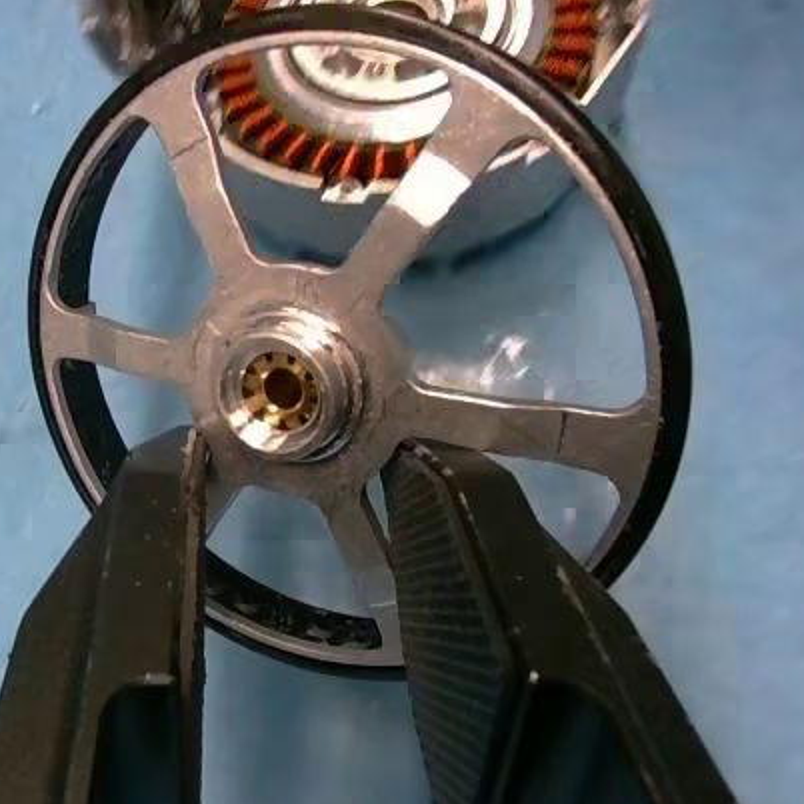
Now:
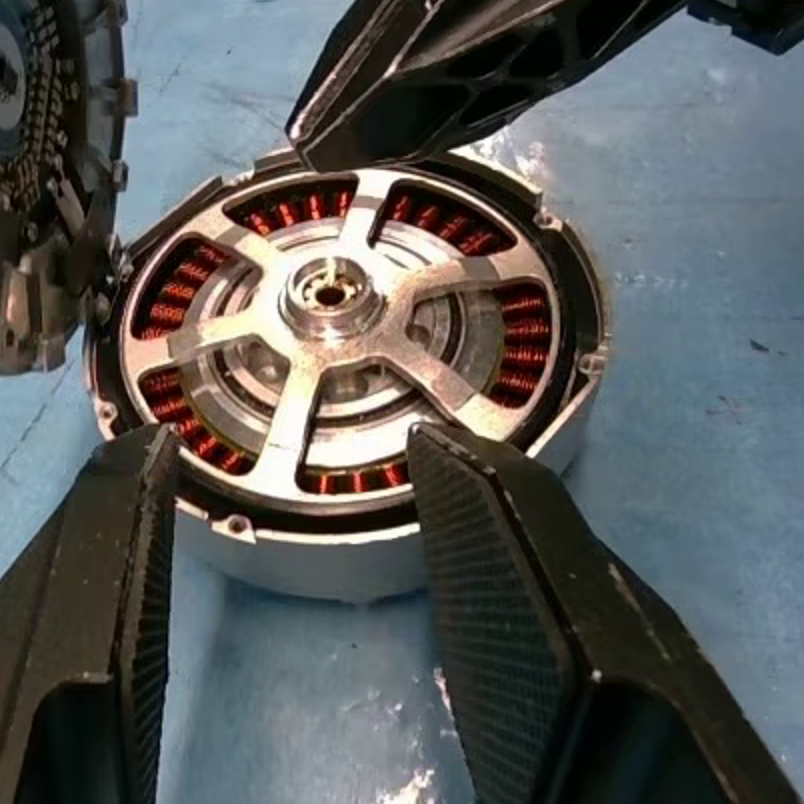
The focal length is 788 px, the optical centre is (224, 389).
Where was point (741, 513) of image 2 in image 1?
[767, 148]
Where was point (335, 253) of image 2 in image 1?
out of view
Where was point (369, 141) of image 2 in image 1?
out of view
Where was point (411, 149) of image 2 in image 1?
out of view
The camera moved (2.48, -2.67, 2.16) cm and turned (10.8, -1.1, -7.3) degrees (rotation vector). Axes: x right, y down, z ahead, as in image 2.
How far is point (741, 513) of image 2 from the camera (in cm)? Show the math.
In image 1: (767, 148)
Lens distortion: too large to triangulate
Estimated depth: about 13.8 cm
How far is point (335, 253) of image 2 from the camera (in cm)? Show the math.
In image 1: out of view, so can't triangulate
Estimated depth: about 15.1 cm
